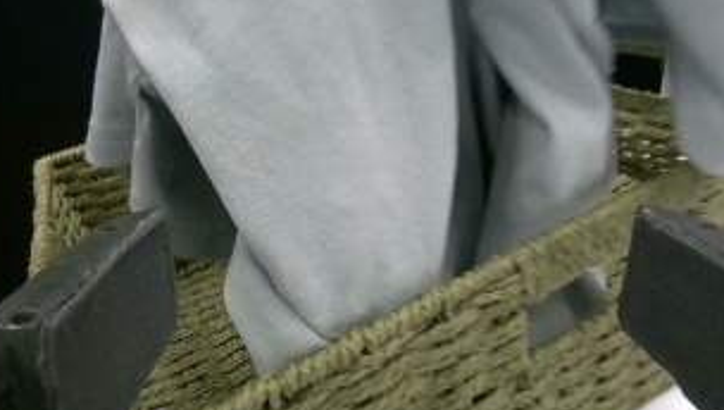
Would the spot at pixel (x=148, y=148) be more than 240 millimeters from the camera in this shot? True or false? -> false
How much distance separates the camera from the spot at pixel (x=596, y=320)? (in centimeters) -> 19.0 centimeters
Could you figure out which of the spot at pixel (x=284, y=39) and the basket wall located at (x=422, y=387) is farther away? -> the basket wall located at (x=422, y=387)
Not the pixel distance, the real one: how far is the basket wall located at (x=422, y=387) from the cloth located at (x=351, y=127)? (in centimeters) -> 8.1 centimeters
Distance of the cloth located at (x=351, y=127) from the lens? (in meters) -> 0.142 meters
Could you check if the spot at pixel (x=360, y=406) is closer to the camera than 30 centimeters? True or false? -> true
